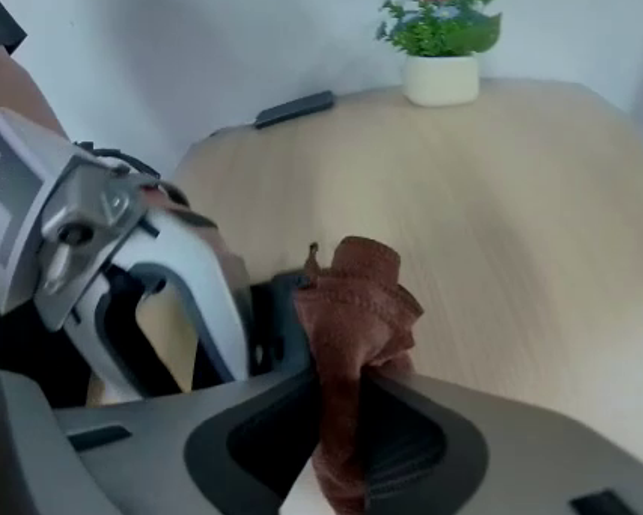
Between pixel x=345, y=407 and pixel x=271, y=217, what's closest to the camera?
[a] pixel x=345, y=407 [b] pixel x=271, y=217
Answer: [a]
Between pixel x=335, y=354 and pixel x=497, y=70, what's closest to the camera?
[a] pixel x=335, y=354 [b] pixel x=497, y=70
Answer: [a]
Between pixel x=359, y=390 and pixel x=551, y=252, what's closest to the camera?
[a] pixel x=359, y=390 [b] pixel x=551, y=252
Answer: [a]
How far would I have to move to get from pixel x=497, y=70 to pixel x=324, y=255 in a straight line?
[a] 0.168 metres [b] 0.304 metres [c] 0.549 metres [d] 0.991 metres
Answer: [c]
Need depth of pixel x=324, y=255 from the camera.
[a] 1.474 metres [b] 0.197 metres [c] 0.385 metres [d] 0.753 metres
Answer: [b]
